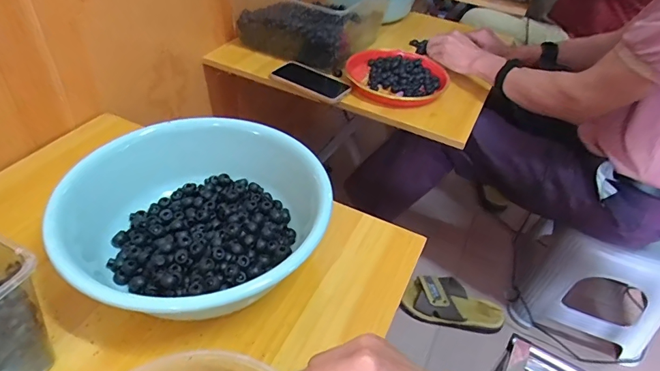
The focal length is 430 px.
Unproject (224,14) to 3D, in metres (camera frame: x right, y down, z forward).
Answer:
(-0.234, -0.379, 0.951)

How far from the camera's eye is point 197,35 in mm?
900

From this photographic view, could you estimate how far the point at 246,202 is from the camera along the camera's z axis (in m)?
0.587

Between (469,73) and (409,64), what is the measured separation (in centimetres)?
12.7

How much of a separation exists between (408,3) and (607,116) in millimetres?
571

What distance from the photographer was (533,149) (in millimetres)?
872

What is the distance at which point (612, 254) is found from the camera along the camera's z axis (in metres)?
0.884

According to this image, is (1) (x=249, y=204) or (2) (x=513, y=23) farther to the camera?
(2) (x=513, y=23)

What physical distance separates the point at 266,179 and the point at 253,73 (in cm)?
38.2

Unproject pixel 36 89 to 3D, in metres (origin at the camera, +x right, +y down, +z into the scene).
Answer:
(-0.441, -0.144, 0.644)

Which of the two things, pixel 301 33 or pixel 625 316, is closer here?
pixel 301 33

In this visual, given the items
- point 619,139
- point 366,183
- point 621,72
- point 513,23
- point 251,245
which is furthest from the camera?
point 513,23

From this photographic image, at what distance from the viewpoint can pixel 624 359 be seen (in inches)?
39.35

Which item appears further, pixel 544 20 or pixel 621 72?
pixel 544 20

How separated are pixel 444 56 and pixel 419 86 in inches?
3.69

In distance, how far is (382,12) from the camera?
3.448ft

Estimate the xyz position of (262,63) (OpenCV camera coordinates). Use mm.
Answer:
(-144, -262, 921)

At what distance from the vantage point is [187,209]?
0.563m

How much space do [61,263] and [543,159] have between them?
2.595 feet

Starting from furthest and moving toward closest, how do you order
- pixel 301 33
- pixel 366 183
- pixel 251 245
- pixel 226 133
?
pixel 366 183, pixel 301 33, pixel 226 133, pixel 251 245

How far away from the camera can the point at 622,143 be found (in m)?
0.738

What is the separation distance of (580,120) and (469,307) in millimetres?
518

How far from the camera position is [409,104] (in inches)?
33.23
